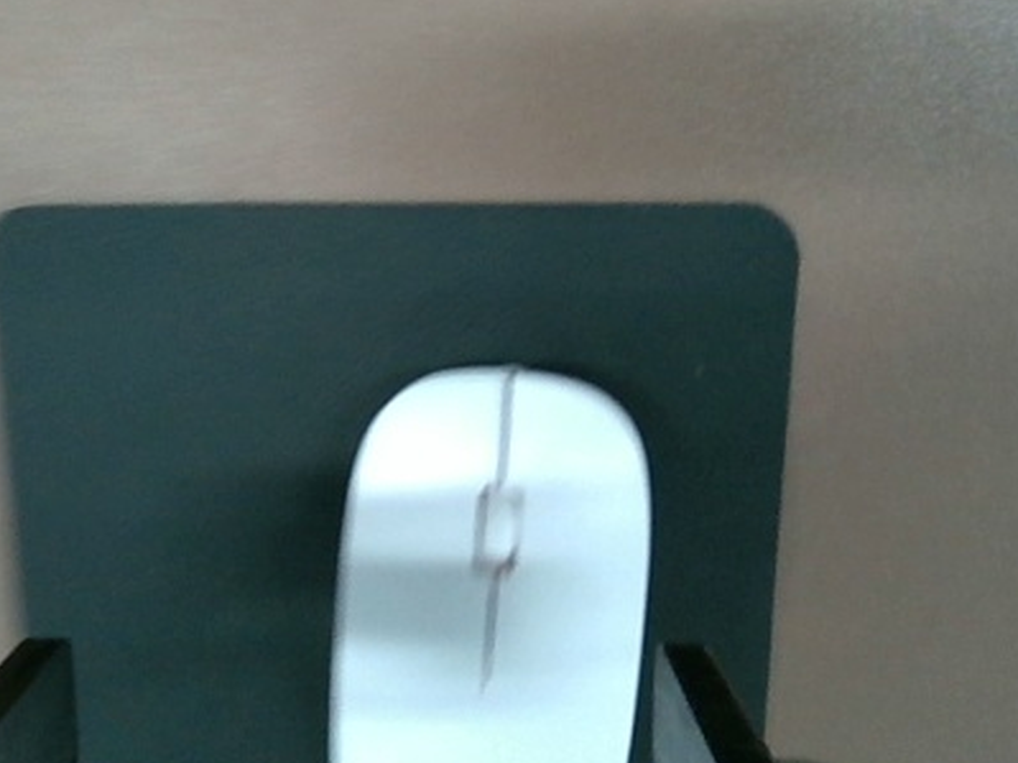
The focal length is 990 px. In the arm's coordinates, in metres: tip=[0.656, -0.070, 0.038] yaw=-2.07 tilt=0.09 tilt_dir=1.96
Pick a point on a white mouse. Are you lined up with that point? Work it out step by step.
White mouse: pixel (493, 618)
Where the gripper would land: (379, 627)
Offset right in the picture ≈ 0.021 m
Offset up in the picture ≈ 0.003 m
Picture right, in the arm's axes = (cos(yaw), sin(yaw)) = (cos(-2.07), sin(-2.07)) = (-0.479, -0.878)
Picture up, in the arm's axes = (-sin(yaw), cos(yaw)) = (0.878, -0.479)
Move = offset right * picture right + offset up * picture up = 0.021 * (-0.479, -0.878) + 0.003 * (0.878, -0.479) = (-0.007, -0.020) m
New position = tip + move = (0.656, -0.070) + (-0.007, -0.020) = (0.649, -0.090) m
Length of the move = sqrt((-0.007)^2 + (-0.020)^2) = 0.021 m
Lined up (within 0.02 m)? 0.021 >= 0.02, so no
